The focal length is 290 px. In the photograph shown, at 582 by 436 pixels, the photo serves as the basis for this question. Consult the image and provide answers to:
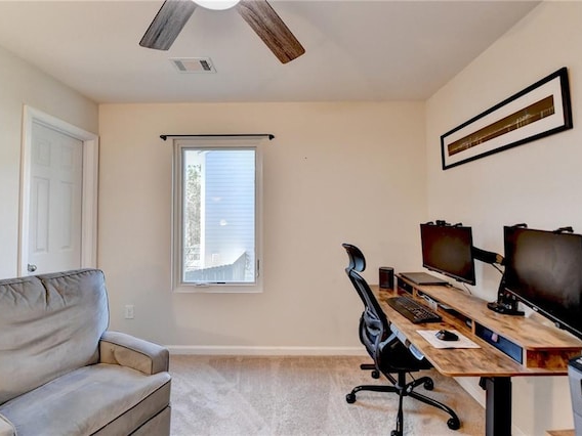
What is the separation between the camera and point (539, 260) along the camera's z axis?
4.21 ft

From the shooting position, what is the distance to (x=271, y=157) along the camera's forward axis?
291cm

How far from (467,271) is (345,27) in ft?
5.56

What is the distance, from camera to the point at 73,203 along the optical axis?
277 cm

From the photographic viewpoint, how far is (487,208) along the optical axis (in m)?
1.98

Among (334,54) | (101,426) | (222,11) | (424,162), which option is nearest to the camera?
(101,426)

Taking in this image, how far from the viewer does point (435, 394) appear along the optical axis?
2.19 m

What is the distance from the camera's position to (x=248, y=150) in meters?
2.94

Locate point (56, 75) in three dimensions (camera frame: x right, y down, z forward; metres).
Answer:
(-1.85, -1.13, 2.38)

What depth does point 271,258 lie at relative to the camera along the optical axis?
2.90m

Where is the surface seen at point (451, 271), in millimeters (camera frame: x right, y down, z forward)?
(1125, 378, 2027)

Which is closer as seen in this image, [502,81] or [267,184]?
[502,81]

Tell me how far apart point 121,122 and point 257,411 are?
9.40 feet

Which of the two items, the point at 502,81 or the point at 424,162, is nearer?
the point at 502,81

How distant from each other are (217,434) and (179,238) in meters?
1.71

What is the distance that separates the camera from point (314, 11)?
1611 millimetres

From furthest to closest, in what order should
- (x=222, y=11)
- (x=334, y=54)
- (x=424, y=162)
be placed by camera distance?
1. (x=424, y=162)
2. (x=334, y=54)
3. (x=222, y=11)

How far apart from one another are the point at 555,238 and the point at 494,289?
87cm

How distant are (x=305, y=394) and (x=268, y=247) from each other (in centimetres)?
129

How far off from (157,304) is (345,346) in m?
1.89

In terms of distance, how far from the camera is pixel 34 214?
7.74 ft

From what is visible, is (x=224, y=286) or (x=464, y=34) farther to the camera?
(x=224, y=286)

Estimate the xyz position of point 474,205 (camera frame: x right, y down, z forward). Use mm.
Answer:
(1347, -93, 2110)
